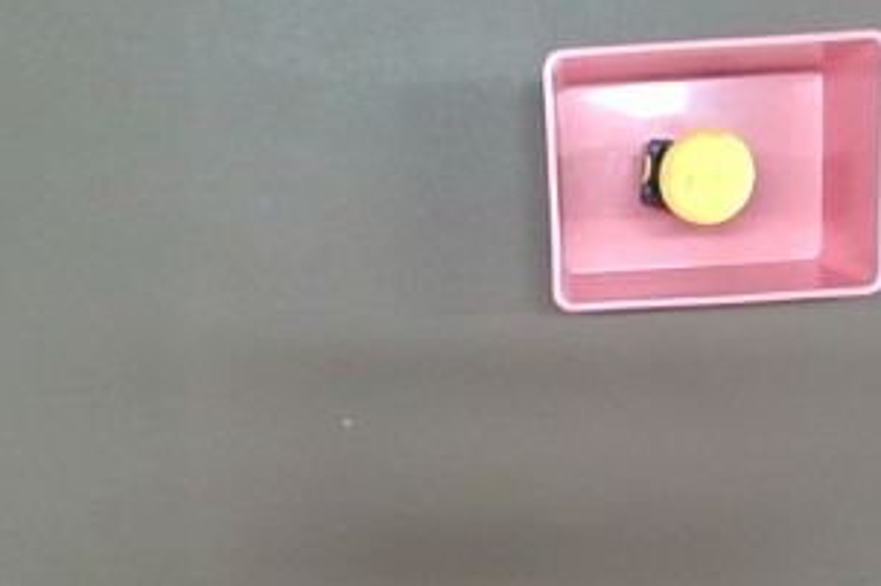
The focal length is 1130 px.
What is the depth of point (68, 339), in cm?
56.9
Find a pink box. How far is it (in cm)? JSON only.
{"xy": [803, 97], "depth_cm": 53.5}
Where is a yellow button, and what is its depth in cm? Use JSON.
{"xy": [707, 176], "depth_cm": 46.5}
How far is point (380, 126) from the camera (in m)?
0.54
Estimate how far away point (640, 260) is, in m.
0.56
